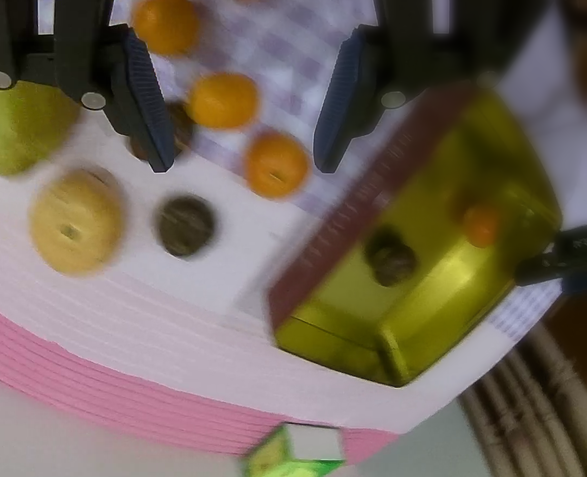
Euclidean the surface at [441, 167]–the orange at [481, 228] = 5.9 cm
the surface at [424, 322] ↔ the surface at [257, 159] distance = 25.2 cm
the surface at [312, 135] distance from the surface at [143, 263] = 15.7 cm
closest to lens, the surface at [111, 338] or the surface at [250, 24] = The surface at [250, 24]
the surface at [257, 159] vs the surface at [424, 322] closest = The surface at [257, 159]
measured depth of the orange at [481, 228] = 24.3 cm
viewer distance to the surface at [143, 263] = 24.0 cm
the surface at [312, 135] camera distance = 21.3 cm
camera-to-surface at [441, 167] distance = 24.2 cm
